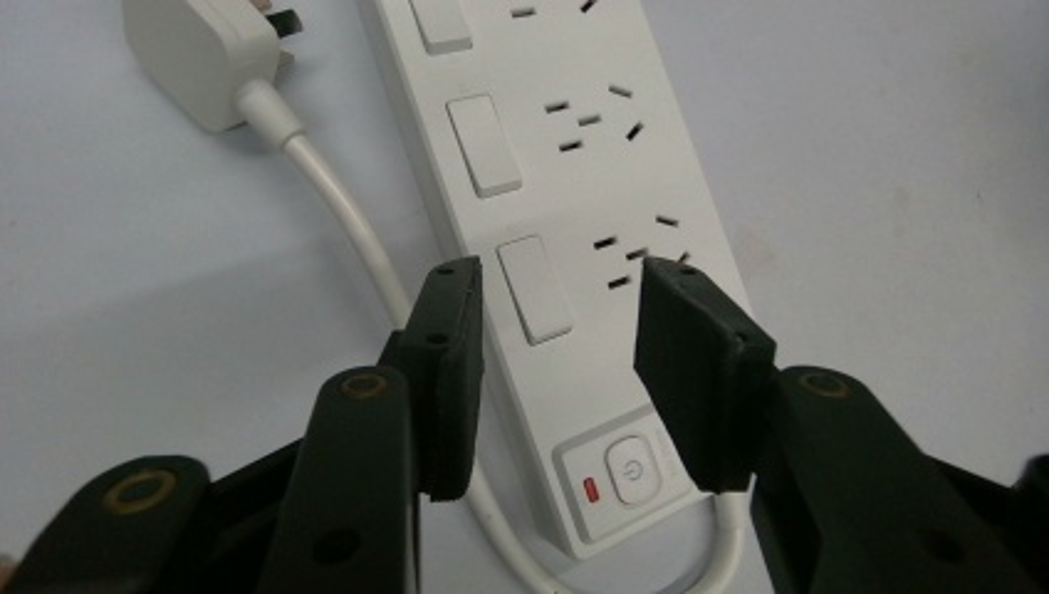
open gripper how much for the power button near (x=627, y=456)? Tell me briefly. It's about 1.3 centimeters across.
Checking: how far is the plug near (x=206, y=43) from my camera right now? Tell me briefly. Estimated at 12.9 centimeters.
